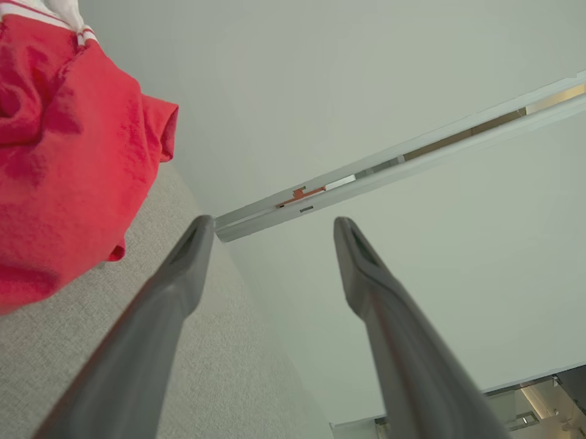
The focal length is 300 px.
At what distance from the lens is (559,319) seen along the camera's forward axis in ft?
3.223

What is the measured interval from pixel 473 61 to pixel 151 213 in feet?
2.354

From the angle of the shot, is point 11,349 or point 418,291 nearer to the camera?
point 11,349

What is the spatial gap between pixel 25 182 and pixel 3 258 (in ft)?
0.117

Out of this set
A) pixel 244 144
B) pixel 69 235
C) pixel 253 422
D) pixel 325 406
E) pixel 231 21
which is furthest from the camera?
pixel 325 406

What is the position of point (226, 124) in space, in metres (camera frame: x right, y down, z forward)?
(-0.156, -0.226, 0.684)

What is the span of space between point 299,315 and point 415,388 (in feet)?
2.998

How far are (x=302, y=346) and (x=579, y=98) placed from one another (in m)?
0.966

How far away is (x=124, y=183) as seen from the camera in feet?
0.577

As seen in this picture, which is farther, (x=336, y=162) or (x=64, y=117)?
(x=336, y=162)

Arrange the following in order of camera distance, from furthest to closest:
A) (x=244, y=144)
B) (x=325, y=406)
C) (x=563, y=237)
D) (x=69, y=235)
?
(x=325, y=406)
(x=563, y=237)
(x=244, y=144)
(x=69, y=235)

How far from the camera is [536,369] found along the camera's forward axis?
3.550ft

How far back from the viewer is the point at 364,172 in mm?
752

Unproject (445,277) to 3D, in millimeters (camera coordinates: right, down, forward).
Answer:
(433, 166, 892)

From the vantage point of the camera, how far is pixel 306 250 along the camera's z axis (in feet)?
2.733

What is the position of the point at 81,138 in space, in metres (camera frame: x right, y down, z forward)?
(-0.107, -0.041, 0.138)

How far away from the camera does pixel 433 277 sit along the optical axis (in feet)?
2.920

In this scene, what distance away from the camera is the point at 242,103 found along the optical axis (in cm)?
66.5

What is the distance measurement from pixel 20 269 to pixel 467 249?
94.3cm

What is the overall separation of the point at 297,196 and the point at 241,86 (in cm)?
29.5

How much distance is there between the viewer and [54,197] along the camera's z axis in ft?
0.413

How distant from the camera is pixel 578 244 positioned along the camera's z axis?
861 millimetres
